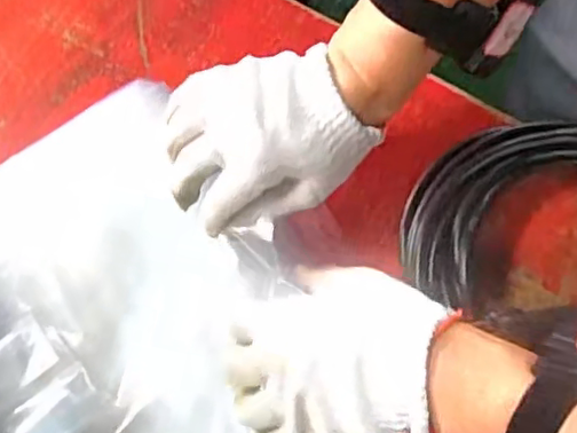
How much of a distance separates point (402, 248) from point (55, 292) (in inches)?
10.73

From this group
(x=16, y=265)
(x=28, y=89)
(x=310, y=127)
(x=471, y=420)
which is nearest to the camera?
(x=471, y=420)

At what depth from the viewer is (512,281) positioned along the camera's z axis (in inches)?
22.40

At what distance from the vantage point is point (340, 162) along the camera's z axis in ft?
1.518

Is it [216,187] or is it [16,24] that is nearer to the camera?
[216,187]

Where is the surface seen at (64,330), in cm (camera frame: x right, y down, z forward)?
(-17.0, 8.7, 50.6)

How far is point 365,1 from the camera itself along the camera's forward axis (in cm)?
44.5

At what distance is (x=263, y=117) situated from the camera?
452mm

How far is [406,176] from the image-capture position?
1.873 feet

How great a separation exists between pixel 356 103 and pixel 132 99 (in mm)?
202

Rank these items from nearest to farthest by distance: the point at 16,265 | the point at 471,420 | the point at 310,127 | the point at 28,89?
the point at 471,420 → the point at 310,127 → the point at 16,265 → the point at 28,89

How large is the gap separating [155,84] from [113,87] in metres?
0.040

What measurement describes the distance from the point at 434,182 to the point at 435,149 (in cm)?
3.5

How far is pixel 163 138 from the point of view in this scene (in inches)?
19.98

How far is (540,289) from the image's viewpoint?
56.8 cm

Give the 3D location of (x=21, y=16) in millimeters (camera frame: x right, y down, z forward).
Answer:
(-237, -177, 578)

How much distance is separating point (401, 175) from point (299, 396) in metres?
0.222

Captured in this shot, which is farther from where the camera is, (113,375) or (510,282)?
(510,282)

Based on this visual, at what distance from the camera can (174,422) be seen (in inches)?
20.16

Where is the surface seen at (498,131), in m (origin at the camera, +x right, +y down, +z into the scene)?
(0.159, -0.066, 0.555)

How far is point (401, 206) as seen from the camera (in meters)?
0.564

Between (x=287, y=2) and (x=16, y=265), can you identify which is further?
(x=287, y=2)

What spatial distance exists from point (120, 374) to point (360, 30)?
0.985 feet
